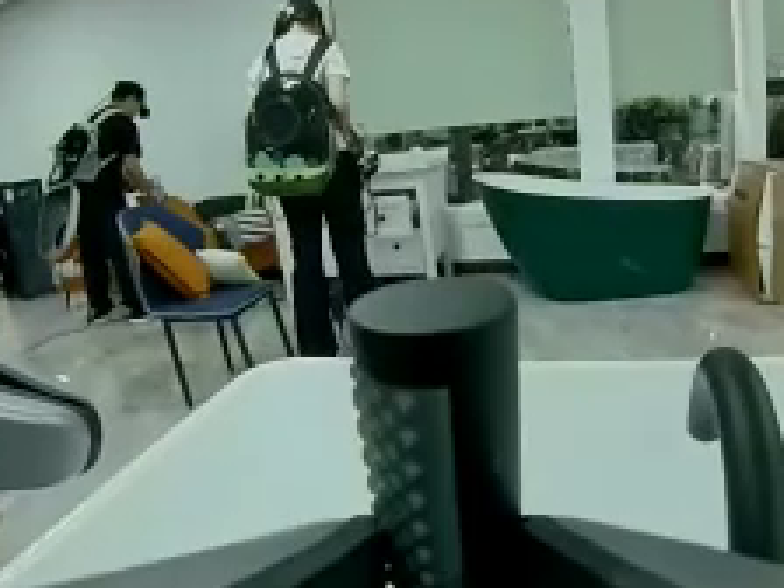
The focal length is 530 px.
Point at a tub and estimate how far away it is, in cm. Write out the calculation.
Position in the image: (582, 243)
Edge pixels: (498, 233), (700, 248)
Span in pixels = sqrt((700 - 498)^2 + (248 - 233)^2) = 203 px
Physical span ≈ 102.3 cm
Depth = focal length * physical span / span in pixels = 530 * 102.3 / 203 = 267.1 cm
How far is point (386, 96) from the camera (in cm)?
321.7
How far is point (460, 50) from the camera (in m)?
3.075
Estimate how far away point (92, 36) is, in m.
3.284
